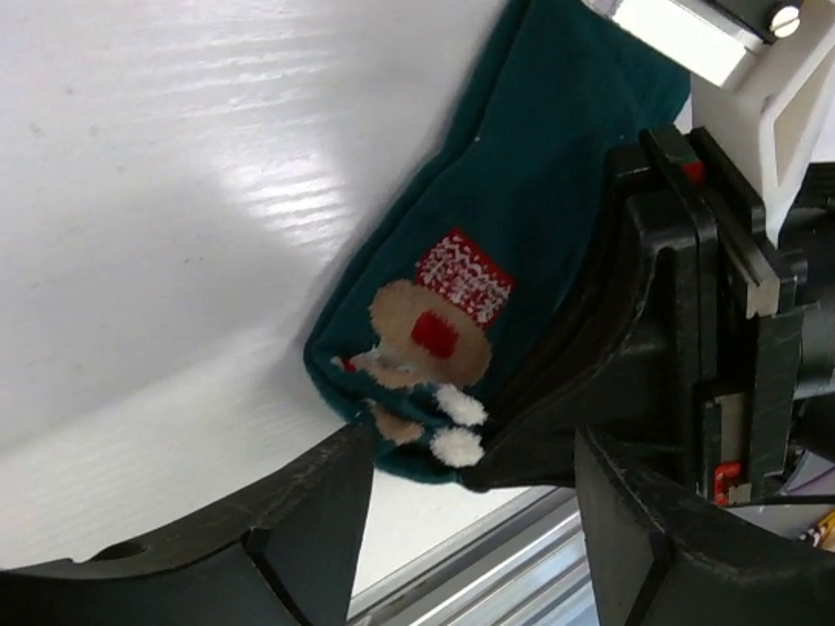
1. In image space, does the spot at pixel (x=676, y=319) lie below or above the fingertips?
above
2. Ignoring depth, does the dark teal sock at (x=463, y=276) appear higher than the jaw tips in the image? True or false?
true
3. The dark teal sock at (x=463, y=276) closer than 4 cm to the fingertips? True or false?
false
